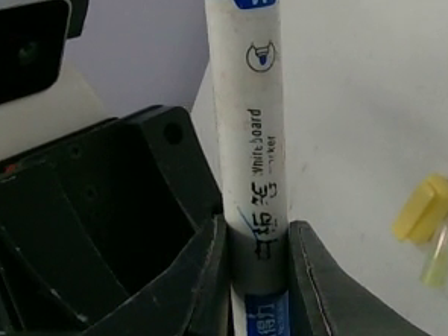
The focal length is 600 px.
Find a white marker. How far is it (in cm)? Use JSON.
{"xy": [249, 122], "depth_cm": 12.1}
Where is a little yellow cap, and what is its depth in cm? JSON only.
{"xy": [427, 205], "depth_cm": 34.2}
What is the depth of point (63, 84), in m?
0.20
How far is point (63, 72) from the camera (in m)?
0.20
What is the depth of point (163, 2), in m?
0.69
